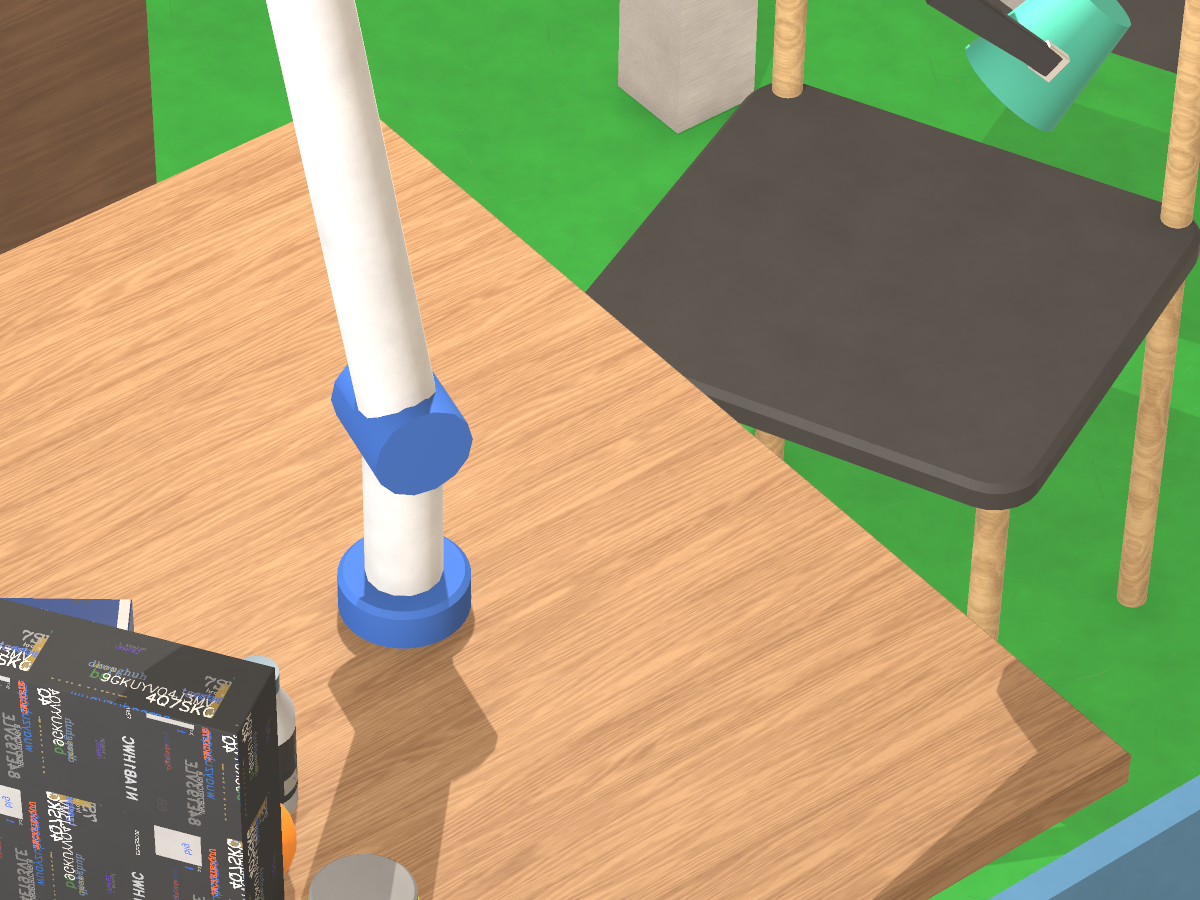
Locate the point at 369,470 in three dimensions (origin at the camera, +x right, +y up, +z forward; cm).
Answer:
(-15.3, -1.4, 332.1)

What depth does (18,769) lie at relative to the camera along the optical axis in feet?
9.87

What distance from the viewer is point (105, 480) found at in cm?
351.6

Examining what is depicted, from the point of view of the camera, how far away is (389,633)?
338.1 centimetres

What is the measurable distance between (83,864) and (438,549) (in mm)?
429

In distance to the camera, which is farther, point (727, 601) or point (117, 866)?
point (727, 601)

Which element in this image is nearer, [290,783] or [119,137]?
[290,783]

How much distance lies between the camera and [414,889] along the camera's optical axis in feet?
10.13

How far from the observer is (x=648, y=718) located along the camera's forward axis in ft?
10.99

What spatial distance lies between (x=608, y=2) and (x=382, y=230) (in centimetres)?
223.4

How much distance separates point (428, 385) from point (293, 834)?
0.31m

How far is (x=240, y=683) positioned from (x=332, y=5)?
1.364ft

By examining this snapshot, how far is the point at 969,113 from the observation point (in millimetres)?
5229

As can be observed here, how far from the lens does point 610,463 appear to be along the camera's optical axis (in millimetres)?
3536

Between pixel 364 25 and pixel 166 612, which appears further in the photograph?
pixel 364 25

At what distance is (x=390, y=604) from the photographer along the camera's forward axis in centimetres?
337.6

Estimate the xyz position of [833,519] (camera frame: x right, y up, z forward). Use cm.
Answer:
(16.3, -4.9, 349.6)

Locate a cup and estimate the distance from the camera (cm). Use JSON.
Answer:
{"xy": [1068, 32], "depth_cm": 331.5}
